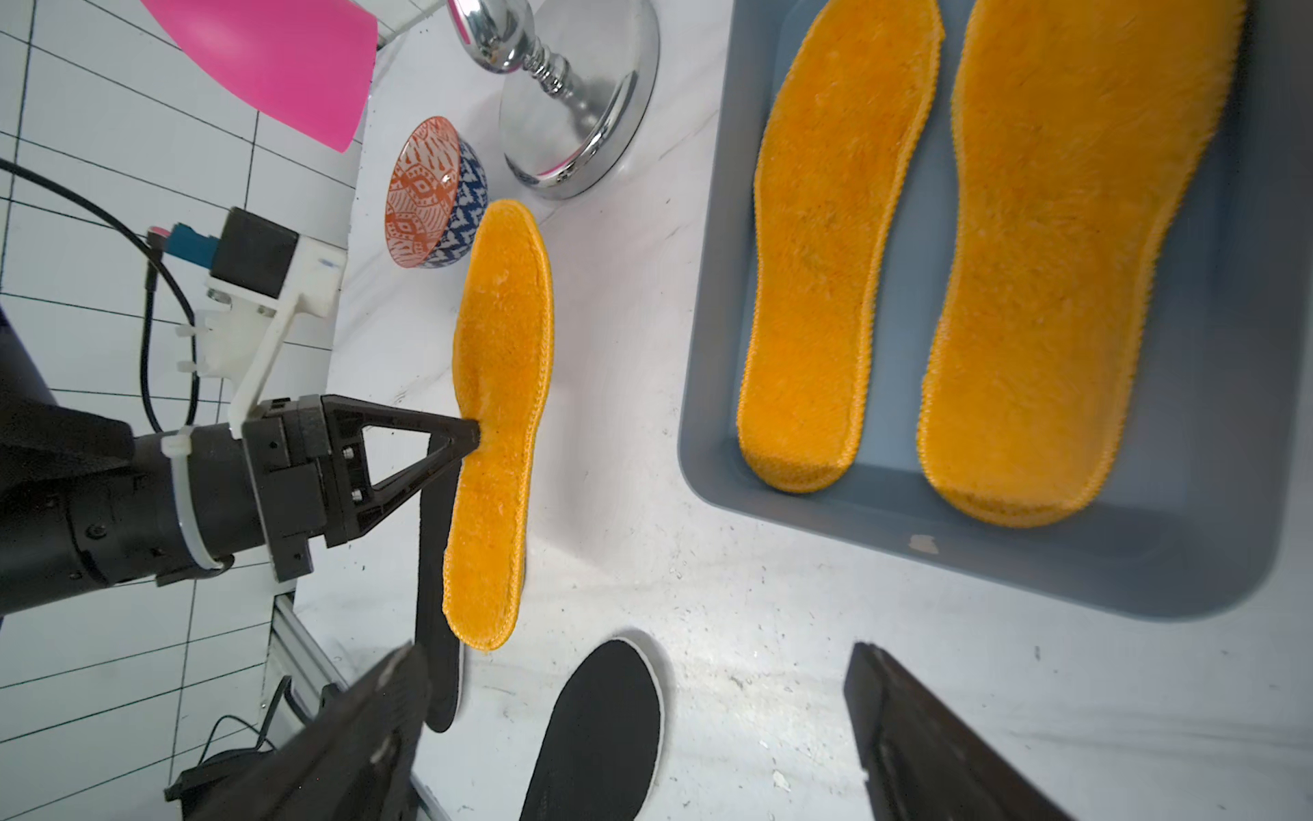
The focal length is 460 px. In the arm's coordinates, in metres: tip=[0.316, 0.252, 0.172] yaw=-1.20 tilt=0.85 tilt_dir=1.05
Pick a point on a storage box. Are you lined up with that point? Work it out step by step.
Storage box: pixel (1065, 568)
Going straight down, the gripper lands at: (833, 570)
Error right in the image ≈ 0.082 m
Error up in the image ≈ 0.010 m
Image right, in the arm's axes = (cos(yaw), sin(yaw)) = (cos(-1.20), sin(-1.20)) = (0.362, -0.932)
Image up, in the arm's axes = (-sin(yaw), cos(yaw)) = (0.932, 0.362)
Move = error right · image right + error up · image up = 0.082 · (0.362, -0.932) + 0.010 · (0.932, 0.362) = (0.039, -0.073) m
Target = tip + move = (0.316, 0.252) + (0.039, -0.073) = (0.355, 0.179) m
Length of the move = √(0.039² + (-0.073)²) = 0.083 m
Lined up (within 0.02 m)? 0.083 ≥ 0.02, so no
